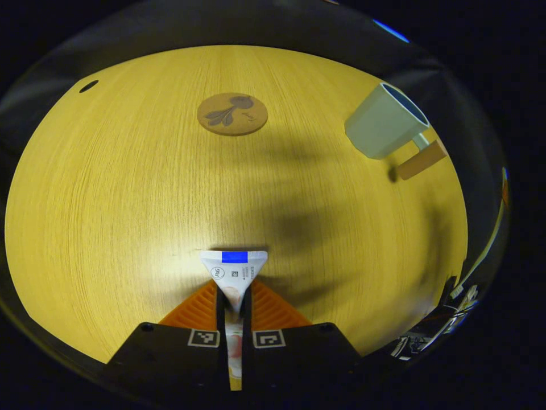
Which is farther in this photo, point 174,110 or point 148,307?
point 174,110

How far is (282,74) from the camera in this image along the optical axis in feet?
0.74

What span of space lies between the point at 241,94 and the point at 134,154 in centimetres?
14.9

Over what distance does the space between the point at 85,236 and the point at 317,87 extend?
380mm

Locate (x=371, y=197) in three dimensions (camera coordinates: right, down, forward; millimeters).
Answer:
(117, -10, 192)

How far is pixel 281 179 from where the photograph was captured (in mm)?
166

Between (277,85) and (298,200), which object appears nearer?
(298,200)

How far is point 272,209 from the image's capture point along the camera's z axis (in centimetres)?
15.6

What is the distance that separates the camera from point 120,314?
90mm

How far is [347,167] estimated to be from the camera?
0.19 metres

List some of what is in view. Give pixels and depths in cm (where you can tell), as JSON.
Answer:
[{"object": "white toothpaste tube", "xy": [234, 266], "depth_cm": 11.0}, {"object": "pale green cup", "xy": [384, 129]}, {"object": "round cork coaster", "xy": [232, 114], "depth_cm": 17.2}]

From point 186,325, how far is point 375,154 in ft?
0.88

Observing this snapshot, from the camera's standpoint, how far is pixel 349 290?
0.508 ft

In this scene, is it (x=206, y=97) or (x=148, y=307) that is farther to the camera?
(x=206, y=97)

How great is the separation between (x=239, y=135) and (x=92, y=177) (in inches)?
6.53

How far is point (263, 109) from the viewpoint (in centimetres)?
18.4

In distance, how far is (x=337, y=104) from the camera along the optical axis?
23.1 cm

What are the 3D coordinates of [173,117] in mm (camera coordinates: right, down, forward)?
(-104, -113, 157)
